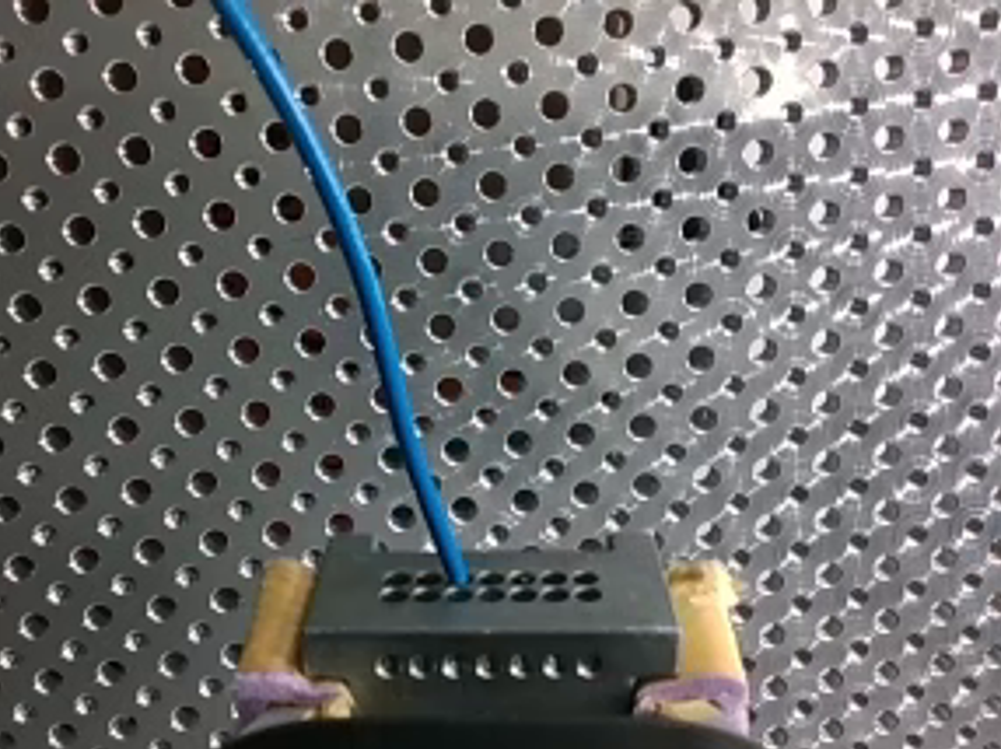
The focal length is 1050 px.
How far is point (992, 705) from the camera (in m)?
0.367
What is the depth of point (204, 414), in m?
0.313
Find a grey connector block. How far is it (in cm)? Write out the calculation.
Position in the image: (533, 642)
Opposite edges: (309, 626), (677, 626)
Apparent span = 677 - 309 = 368 px
Actual span ≈ 3.6 cm
Depth = focal length * actual span / apparent span = 1050 * 3.6 / 368 = 10.3 cm
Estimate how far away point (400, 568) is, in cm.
11.1
